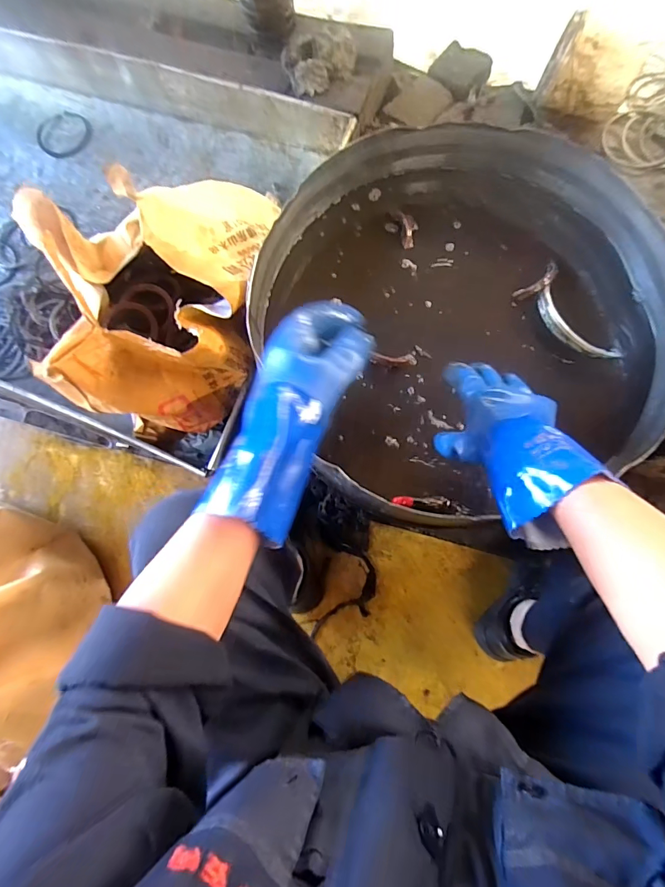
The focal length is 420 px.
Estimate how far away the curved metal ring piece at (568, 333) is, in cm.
60.5
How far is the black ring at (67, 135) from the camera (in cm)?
94.5
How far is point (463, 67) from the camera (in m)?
1.008
